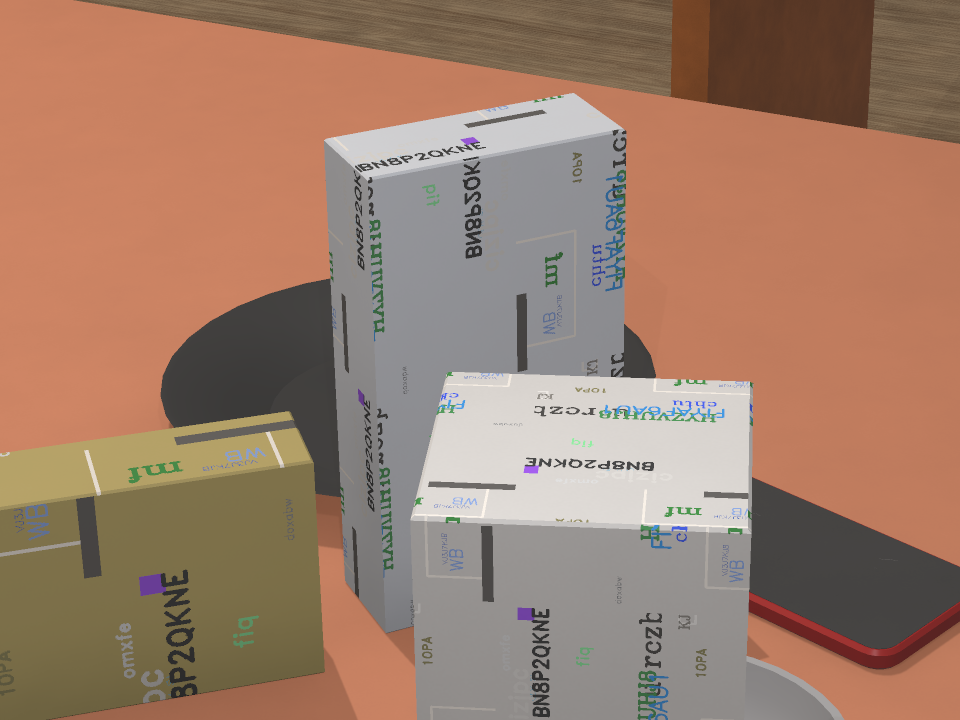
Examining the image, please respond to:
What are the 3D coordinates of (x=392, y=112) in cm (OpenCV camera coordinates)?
(-4.7, -13.3, 134.4)

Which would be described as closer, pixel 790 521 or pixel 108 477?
pixel 108 477

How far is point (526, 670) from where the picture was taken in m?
0.56

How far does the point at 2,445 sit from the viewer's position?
1023mm

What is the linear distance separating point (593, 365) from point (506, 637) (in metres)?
0.34

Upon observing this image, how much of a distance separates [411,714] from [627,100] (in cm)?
57.6

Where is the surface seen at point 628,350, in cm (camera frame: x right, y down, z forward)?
(6.2, -0.4, 104.9)

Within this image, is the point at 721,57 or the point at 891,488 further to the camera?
the point at 721,57

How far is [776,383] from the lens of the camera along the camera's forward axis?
41.75 inches

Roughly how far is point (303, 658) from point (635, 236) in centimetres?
39.1

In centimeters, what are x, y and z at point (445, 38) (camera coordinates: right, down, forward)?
(-4.8, -44.5, 346.6)

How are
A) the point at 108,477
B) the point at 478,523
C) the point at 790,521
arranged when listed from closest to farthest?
the point at 478,523 < the point at 108,477 < the point at 790,521

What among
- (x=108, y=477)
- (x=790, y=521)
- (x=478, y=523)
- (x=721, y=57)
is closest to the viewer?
(x=478, y=523)

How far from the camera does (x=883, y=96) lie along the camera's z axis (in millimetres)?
3244

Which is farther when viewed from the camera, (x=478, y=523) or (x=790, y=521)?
(x=790, y=521)

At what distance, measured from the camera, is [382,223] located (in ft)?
2.70

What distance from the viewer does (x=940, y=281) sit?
114.7 cm

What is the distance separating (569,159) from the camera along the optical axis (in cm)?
84.3

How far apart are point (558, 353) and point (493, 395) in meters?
0.29

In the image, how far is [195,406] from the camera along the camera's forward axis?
1.02m

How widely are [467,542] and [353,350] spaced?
325 mm

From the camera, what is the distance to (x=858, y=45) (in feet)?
8.20

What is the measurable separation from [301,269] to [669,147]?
0.756 ft
